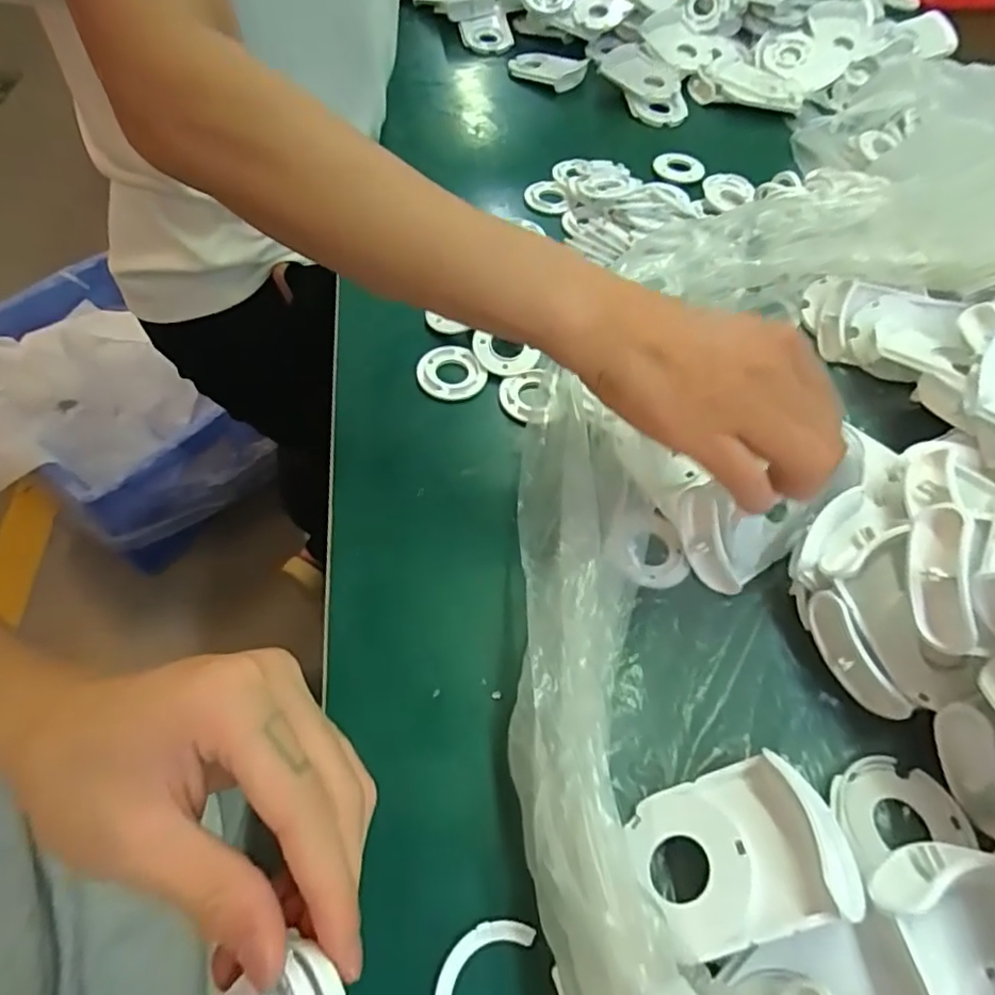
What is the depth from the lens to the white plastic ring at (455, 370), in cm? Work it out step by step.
Edges: (415, 374), (487, 374)
Actual size across the line of sight ≈ 4.6 cm
Size in pixels = 487 − 415 = 72 px
Focal length ≈ 640 px
Depth = focal length × actual size / size in pixels = 640 × 4.6 / 72 = 40.9 cm
